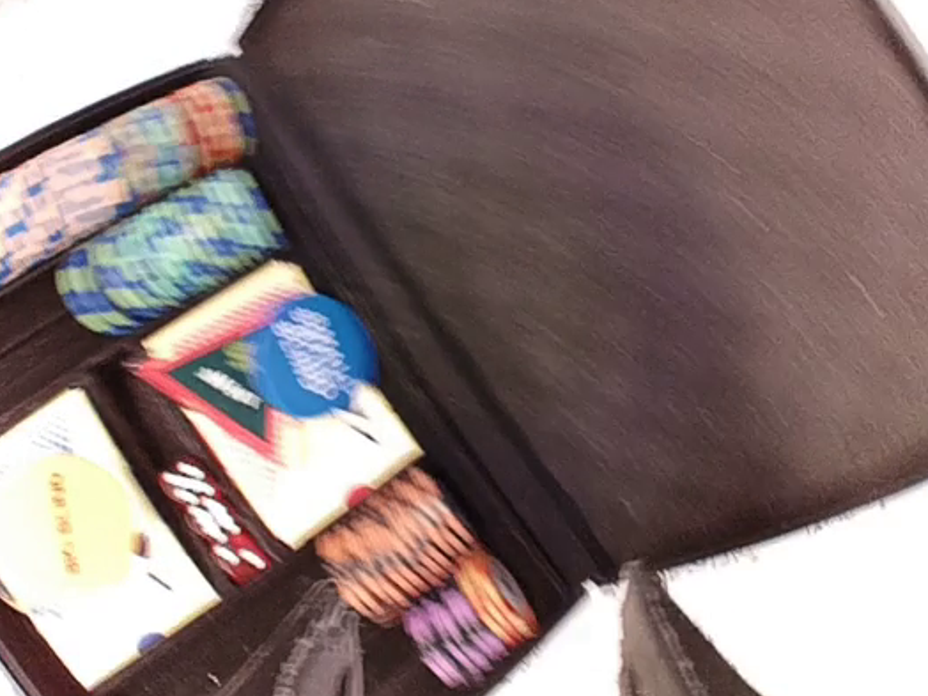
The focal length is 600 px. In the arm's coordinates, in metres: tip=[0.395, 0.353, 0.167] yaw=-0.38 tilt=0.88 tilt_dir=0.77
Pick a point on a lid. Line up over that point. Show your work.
Lid: at (627, 119)
Spot straight below the gripper: (336, 551)
Error right in the image ~ 0.060 m
Error up in the image ~ 0.126 m
Image right, in the arm's axes = (cos(yaw), sin(yaw)) = (cos(-0.38), sin(-0.38)) = (0.929, -0.371)
Image up, in the arm's axes = (-sin(yaw), cos(yaw)) = (0.371, 0.929)
Move = error right * image right + error up * image up = 0.060 * (0.929, -0.371) + 0.126 * (0.371, 0.929) = (0.102, 0.095) m
Goal = tip + move = (0.395, 0.353) + (0.102, 0.095) = (0.497, 0.448) m
Length of the move = sqrt(0.102**2 + 0.095**2) = 0.139 m
Already lined up (within 0.02 m)? 0.139 >= 0.02, so no
